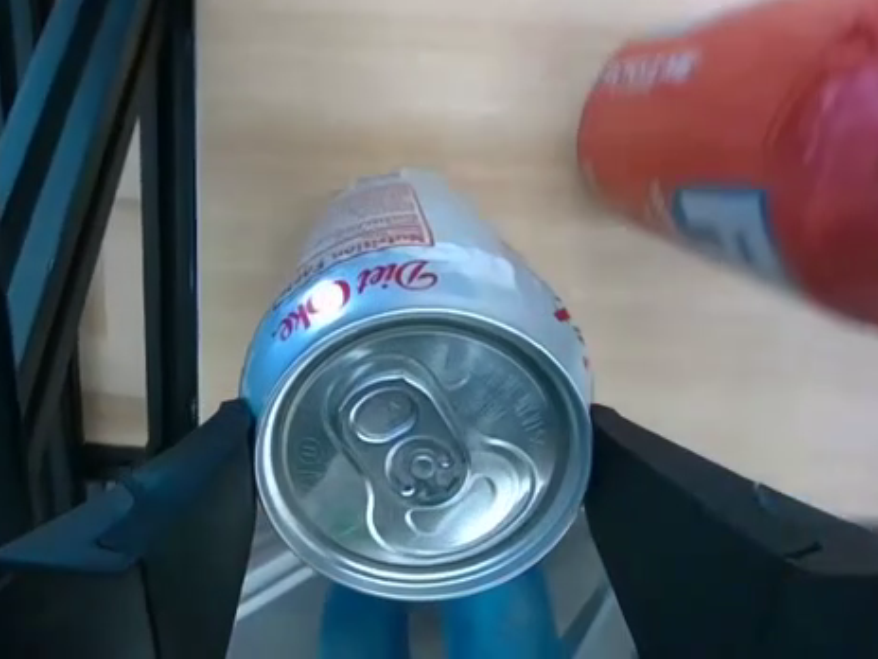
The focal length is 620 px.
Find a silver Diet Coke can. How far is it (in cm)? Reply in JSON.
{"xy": [419, 383], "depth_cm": 9.3}
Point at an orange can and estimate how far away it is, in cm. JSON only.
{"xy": [771, 139], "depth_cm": 10.7}
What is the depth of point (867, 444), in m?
0.23
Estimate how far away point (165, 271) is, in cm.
23.6
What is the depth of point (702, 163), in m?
0.13
